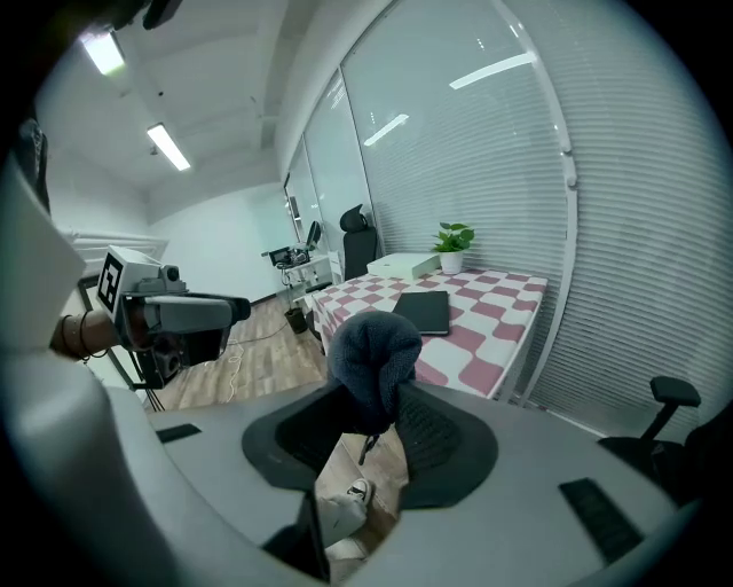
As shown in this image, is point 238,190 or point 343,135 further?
point 238,190

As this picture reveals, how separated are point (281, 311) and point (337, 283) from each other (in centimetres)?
160.5

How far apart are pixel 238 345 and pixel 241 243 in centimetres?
232.0

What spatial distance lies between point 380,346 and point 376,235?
3.474ft

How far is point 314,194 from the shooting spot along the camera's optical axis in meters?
1.97

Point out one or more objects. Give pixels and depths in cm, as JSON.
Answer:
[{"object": "notebook", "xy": [424, 311], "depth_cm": 44.1}, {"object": "bunched dark blue cloth", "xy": [373, 350], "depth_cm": 10.3}]

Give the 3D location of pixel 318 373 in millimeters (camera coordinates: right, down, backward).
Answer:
(-421, 661, -1356)

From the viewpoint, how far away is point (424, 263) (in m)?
0.74

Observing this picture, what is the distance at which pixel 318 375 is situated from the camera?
4.358 feet

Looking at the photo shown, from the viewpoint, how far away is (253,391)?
1.23 metres

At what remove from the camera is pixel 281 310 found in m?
2.93

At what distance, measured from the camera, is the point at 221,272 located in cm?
303.1

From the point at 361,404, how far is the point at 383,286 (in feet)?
2.13

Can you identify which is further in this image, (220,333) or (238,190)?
(238,190)

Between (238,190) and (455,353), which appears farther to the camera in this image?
(238,190)

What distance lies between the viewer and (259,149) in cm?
280.0

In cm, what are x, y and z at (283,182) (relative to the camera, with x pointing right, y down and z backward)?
(-185.3, -243.3, -313.9)

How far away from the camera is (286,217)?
350.6 centimetres
